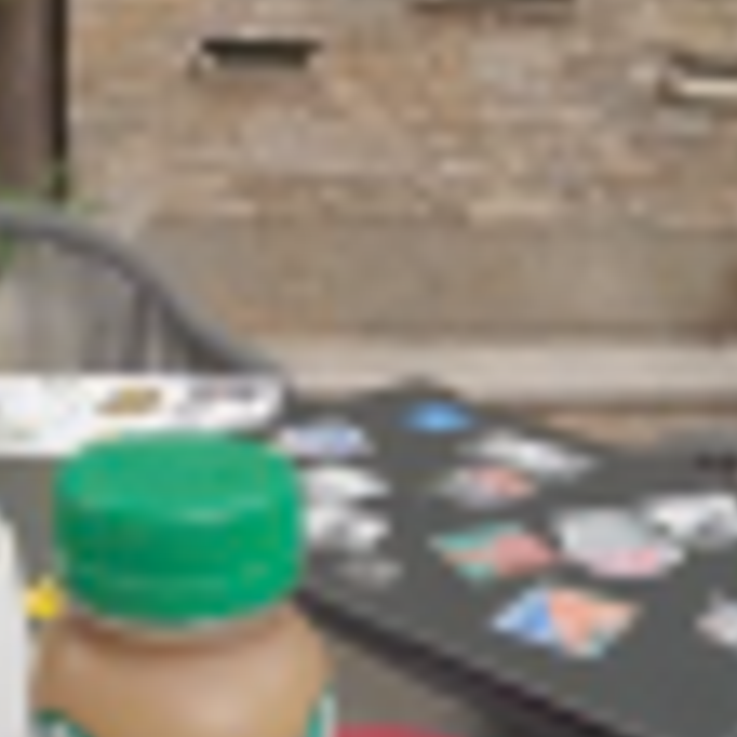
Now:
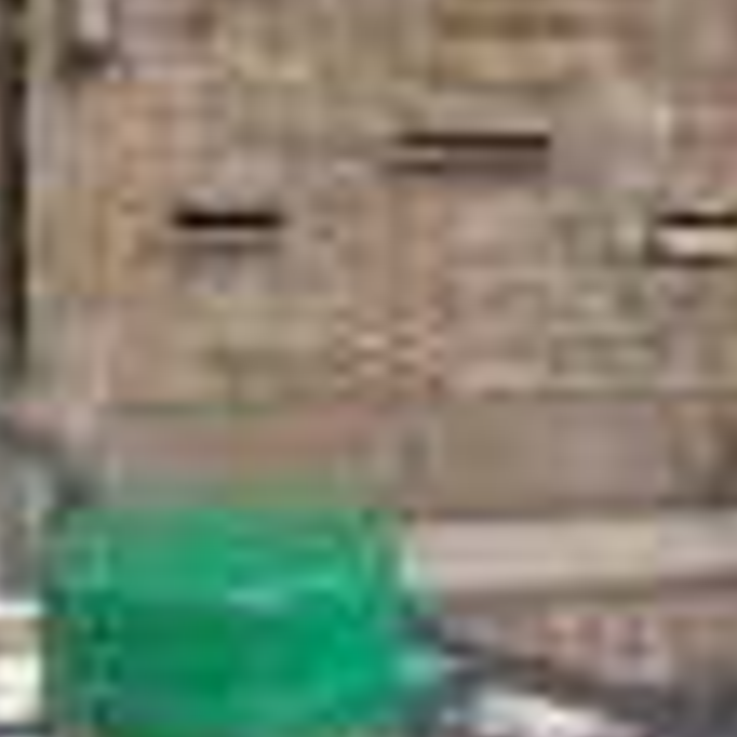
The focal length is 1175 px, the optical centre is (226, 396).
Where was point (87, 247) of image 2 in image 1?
[126, 76]
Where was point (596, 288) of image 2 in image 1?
[610, 127]
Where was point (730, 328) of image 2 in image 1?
out of view
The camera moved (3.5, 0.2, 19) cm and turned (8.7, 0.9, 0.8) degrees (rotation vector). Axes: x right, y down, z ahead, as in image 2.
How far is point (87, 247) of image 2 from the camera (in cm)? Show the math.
Same point in image 1: (126, 76)
Lens distortion: too large to triangulate
Estimated depth ≈ 318.2 cm
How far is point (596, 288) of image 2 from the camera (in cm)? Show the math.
Same point in image 1: (610, 127)
Lens distortion: too large to triangulate
Estimated depth ≈ 323.7 cm
